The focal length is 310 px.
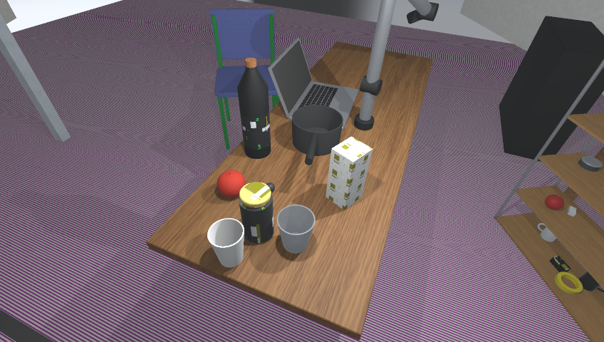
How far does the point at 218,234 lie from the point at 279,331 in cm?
87.7

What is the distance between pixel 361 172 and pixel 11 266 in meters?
1.848

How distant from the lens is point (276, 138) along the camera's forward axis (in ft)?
3.607

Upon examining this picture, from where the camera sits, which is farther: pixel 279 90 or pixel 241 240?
pixel 279 90

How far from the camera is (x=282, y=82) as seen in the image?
3.775 ft

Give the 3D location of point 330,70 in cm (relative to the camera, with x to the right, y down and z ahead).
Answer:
(14.2, -49.5, 153.0)

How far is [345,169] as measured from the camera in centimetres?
77.8

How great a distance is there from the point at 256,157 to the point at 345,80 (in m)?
0.683

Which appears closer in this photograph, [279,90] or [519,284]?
[279,90]

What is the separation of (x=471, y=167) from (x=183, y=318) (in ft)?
6.797

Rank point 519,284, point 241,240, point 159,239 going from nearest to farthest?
point 241,240
point 159,239
point 519,284

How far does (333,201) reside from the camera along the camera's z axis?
88.0 centimetres

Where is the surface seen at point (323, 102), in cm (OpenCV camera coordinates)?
(8.8, -27.7, 126.8)

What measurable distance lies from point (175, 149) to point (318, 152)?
1.610 metres

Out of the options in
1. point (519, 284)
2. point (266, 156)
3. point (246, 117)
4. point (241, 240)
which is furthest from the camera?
point (519, 284)

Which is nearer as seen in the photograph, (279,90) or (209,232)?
(209,232)

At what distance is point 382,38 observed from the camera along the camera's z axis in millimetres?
947

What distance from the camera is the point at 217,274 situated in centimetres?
71.9

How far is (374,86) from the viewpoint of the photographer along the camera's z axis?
3.406 ft

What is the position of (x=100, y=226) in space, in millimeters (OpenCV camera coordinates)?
(-1144, 313, 1764)

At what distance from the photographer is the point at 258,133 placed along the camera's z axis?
948mm

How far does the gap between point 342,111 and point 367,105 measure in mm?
145

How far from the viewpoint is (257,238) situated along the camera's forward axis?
0.753 m
